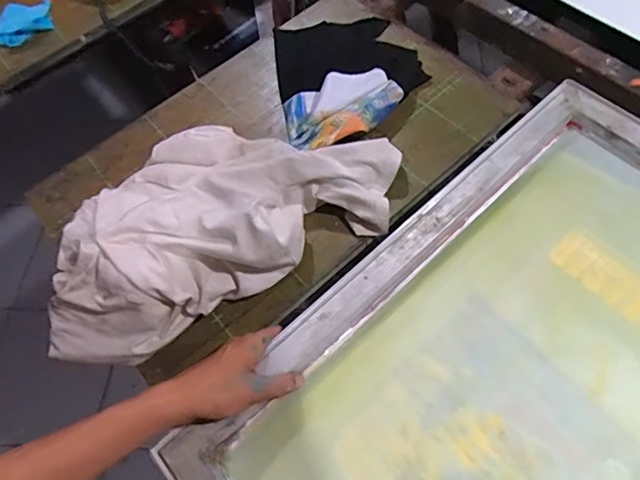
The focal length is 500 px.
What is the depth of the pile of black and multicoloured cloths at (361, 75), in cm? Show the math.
Edges: (277, 78), (430, 78)
Real size ≈ 22.8 cm
Size in the image = 430 − 277 = 153 px
Distance = focal length × real size / size in the image = 500 × 22.8 / 153 = 74.5 cm
